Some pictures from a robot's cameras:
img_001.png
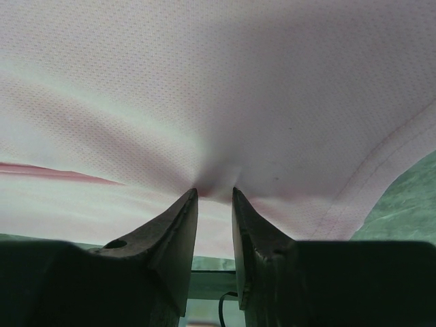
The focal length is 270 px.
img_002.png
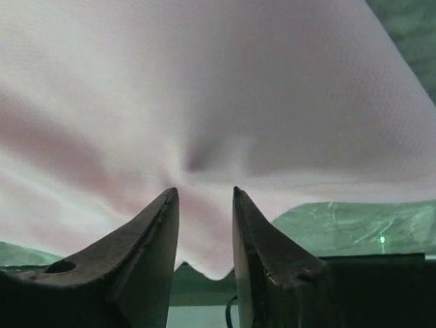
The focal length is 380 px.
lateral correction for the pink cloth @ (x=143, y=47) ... left: 0.7 inches
